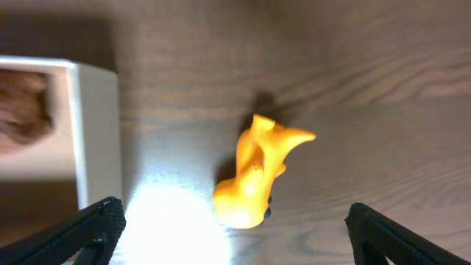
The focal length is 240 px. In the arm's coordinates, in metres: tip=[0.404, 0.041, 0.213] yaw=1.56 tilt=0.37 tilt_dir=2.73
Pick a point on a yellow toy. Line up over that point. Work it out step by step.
Yellow toy: at (268, 140)
Spot straight below the gripper: (209, 142)
Offset right in the picture ≈ 0.062 m
Offset up in the picture ≈ 0.011 m
Picture right, in the arm's axes = (cos(yaw), sin(yaw)) = (cos(1.56), sin(1.56)) = (0.011, 1.000)
Picture up, in the arm's axes = (-sin(yaw), cos(yaw)) = (-1.000, 0.011)
Move = offset right × picture right + offset up × picture up = 0.062 × (0.011, 1.000) + 0.011 × (-1.000, 0.011) = (-0.010, 0.062) m
Goal = tip + move = (0.404, 0.041) + (-0.010, 0.062) = (0.394, 0.103) m
Distance to move = √((-0.010)² + 0.062²) = 0.063 m
Lined up already (within 0.02 m)? 0.063 ≥ 0.02, so no
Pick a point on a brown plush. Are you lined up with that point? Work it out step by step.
Brown plush: at (25, 121)
Spot straight below the gripper: (209, 142)
Offset right in the picture ≈ -0.190 m
Offset up in the picture ≈ 0.030 m
Picture right, in the arm's axes = (cos(yaw), sin(yaw)) = (cos(1.56), sin(1.56)) = (0.011, 1.000)
Picture up, in the arm's axes = (-sin(yaw), cos(yaw)) = (-1.000, 0.011)
Move = offset right × picture right + offset up × picture up = -0.190 × (0.011, 1.000) + 0.030 × (-1.000, 0.011) = (-0.032, -0.190) m
Goal = tip + move = (0.404, 0.041) + (-0.032, -0.190) = (0.372, -0.149) m
Distance to move = √((-0.032)² + (-0.190)²) = 0.193 m
Lined up (within 0.02 m)? 0.193 ≥ 0.02, so no
